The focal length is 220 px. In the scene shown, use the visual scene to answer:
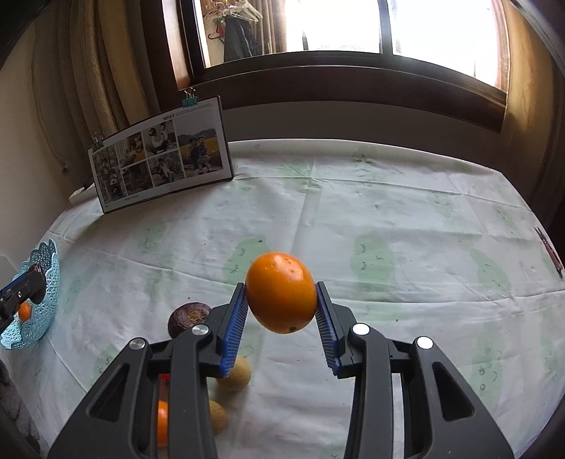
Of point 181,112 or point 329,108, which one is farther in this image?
point 329,108

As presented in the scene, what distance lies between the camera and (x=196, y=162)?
32.6 centimetres

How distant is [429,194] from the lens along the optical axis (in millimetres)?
258

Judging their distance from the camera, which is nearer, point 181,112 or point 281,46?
point 181,112

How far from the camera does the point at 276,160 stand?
1.207ft

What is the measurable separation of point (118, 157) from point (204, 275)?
30.2 centimetres

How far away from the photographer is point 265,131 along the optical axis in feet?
2.121

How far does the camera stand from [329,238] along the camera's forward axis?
0.725 feet

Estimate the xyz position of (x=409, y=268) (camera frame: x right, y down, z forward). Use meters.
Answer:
(0.123, 0.034, 0.180)

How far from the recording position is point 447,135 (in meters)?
0.482

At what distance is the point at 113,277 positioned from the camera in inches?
8.36

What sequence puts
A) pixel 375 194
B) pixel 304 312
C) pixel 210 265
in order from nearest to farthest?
1. pixel 304 312
2. pixel 210 265
3. pixel 375 194

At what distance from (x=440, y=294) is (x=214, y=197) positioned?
30.6cm

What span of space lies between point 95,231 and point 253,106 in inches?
22.28

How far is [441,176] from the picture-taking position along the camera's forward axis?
289mm

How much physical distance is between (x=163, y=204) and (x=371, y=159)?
1.176 feet

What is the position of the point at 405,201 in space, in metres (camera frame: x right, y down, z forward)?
(0.165, -0.042, 0.250)
